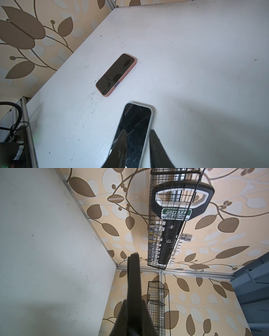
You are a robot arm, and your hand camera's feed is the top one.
> What's the physical length of the pink-cased phone at (116, 73)? Reply in plain English.
Roughly 154 mm.
> Distance of the pink-cased phone at (116, 73) from the lens? Reply in plain English.
The camera is 309 mm from the pink-cased phone at (116, 73).
> the depth at the pale-cased phone at (136, 116)? Reply in plain English.
About 216 mm.
